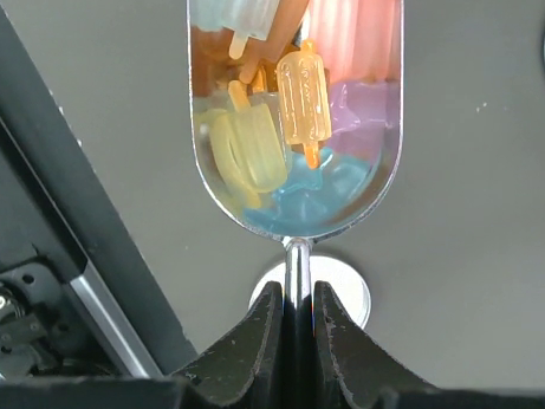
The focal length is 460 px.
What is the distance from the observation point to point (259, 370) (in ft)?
0.271

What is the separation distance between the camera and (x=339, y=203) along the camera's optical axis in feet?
0.424

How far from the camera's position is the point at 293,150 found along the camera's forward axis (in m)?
0.131

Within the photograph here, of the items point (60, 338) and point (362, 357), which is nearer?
point (362, 357)

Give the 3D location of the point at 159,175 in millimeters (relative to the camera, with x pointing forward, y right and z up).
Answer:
(292, -69, 17)

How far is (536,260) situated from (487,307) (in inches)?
2.03

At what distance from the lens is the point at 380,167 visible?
12.9cm

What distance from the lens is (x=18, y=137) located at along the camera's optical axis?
0.289 metres

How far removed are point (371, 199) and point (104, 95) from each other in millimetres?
198

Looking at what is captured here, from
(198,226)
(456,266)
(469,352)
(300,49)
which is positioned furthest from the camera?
(469,352)

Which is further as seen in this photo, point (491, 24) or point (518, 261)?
point (518, 261)

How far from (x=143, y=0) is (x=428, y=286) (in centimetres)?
26.2

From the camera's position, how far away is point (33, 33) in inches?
10.20

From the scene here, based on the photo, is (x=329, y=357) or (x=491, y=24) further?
(x=491, y=24)

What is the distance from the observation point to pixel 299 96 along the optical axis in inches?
5.08

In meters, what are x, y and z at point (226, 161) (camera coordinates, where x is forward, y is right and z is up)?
(0.130, -0.012, 0.012)

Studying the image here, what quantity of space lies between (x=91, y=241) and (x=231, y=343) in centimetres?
24.8

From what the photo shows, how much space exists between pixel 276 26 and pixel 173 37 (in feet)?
0.515

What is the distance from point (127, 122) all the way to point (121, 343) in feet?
0.511

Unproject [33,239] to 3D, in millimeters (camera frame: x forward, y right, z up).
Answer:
(297, -147, -22)

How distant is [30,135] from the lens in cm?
28.7

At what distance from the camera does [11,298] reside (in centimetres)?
30.2

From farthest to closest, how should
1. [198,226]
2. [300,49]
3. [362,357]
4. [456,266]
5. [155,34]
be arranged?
[456,266]
[198,226]
[155,34]
[300,49]
[362,357]
